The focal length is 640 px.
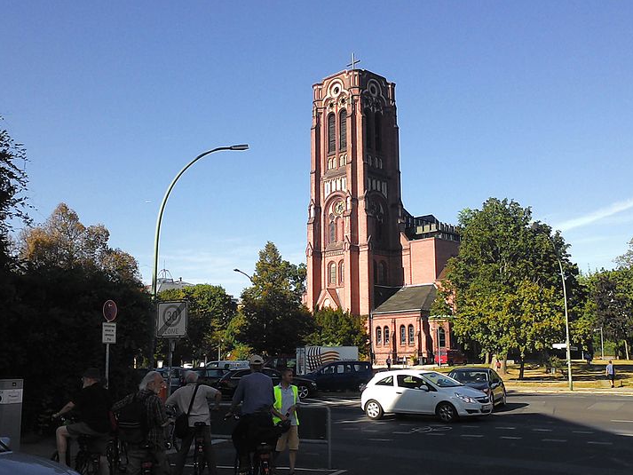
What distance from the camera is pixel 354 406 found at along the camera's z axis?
2713 cm

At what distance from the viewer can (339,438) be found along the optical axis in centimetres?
1611

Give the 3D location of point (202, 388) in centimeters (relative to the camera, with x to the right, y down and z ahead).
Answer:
(-186, 247, 1050)

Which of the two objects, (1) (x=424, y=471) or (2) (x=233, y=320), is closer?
(1) (x=424, y=471)

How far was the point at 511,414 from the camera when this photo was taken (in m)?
21.8

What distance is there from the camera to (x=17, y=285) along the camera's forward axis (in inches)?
655

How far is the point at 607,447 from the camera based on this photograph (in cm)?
1326

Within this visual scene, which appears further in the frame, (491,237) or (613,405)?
(491,237)

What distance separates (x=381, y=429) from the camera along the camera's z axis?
708 inches

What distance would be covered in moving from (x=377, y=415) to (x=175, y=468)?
11.3 metres

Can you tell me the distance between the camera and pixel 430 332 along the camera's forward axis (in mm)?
76707

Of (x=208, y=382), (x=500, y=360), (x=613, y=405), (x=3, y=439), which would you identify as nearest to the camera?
(x=3, y=439)

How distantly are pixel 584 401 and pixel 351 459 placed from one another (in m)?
18.6

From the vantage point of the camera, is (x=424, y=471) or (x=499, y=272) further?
(x=499, y=272)

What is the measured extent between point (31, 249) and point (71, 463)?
118ft

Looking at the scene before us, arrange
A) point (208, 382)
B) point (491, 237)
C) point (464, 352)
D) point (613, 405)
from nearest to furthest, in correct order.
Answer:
point (613, 405) < point (208, 382) < point (491, 237) < point (464, 352)

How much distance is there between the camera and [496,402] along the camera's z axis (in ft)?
77.8

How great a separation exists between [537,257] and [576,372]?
10364 millimetres

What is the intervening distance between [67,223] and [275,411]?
4305 centimetres

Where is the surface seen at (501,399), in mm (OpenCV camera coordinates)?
(6933, 6102, 23914)

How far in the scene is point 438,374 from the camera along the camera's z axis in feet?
69.5

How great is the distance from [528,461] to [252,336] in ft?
142

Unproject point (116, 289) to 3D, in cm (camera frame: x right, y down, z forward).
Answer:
(-565, 148, 1816)
